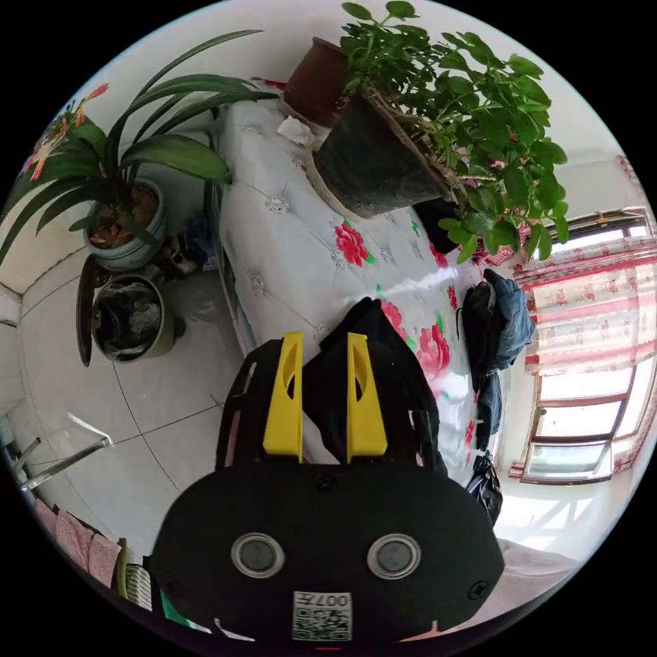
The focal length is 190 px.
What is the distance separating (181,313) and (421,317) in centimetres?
89.8

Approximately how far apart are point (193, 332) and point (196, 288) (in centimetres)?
19.9

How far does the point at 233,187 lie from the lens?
0.659 ft

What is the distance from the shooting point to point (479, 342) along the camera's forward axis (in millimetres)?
509

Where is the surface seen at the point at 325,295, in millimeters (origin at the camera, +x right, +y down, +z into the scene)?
(-7, -46, 229)

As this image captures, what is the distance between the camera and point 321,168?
210mm

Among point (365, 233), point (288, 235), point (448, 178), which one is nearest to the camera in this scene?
point (448, 178)

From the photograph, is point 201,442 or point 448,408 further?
point 201,442

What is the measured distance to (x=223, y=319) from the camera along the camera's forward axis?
2.656 ft

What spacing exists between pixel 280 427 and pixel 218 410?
88.9 cm

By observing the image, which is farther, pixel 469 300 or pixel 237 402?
pixel 469 300

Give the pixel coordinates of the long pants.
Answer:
(327, 387)

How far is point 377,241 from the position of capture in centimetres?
31.2

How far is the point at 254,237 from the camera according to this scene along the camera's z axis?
0.670ft

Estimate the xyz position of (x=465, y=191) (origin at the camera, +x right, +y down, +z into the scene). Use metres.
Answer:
(0.135, -0.142, 0.133)

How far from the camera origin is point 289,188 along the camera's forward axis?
0.214 m

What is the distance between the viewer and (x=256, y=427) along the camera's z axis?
6.5 cm

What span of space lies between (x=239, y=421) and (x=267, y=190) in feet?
0.835
